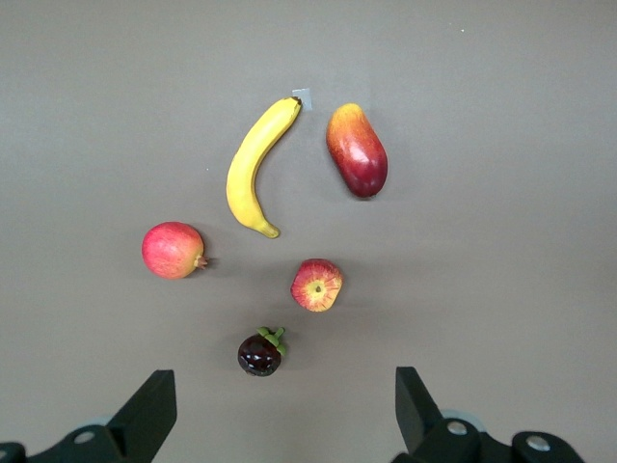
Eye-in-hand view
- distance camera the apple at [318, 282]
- The camera sees the apple at [318, 282] at a depth of 48.6 cm.
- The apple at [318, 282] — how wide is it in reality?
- The apple at [318, 282] is approximately 5.9 cm in width.
